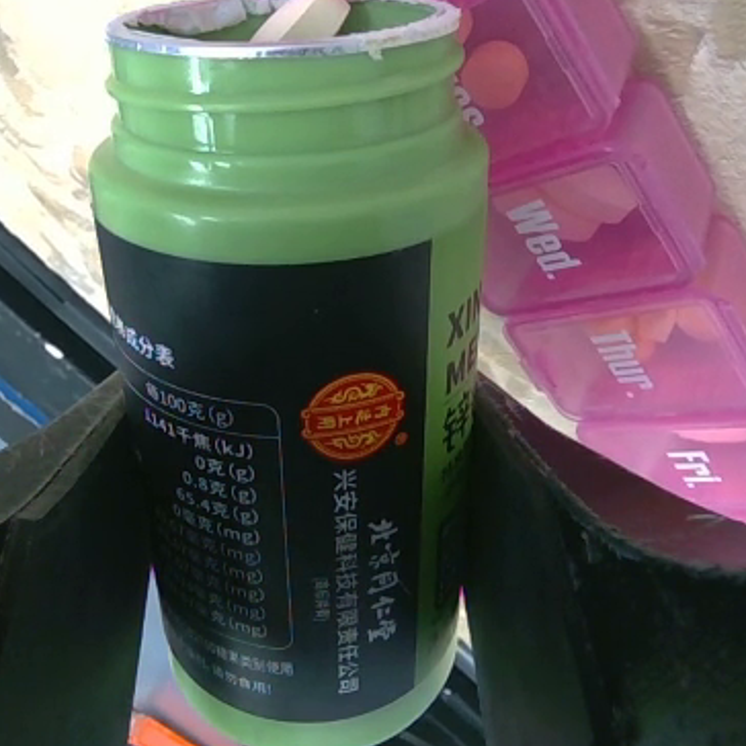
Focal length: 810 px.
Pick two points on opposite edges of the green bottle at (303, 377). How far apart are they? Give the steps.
True size ≈ 4.4 cm
Opposite edges: (126, 377), (474, 377)
Size in the image = 474 - 126 = 348 px
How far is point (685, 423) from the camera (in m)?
0.141
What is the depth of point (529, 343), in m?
0.147
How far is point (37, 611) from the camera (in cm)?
7.5
